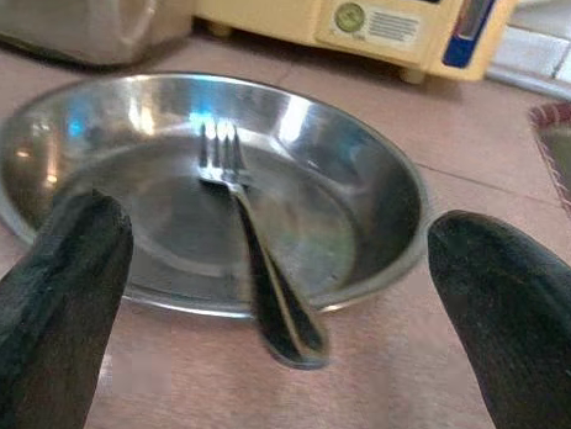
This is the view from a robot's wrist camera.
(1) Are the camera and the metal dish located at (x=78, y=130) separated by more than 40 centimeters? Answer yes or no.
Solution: no
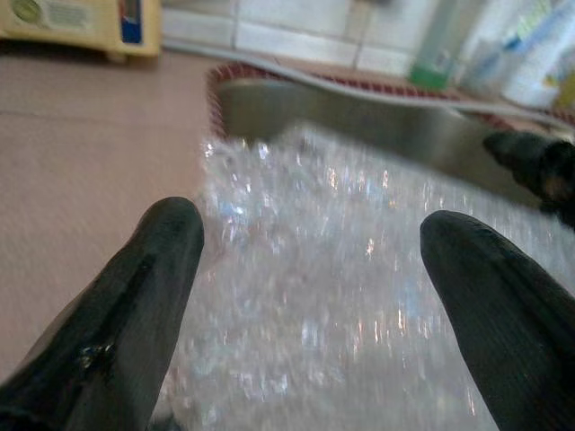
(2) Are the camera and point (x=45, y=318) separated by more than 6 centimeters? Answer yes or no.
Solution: yes
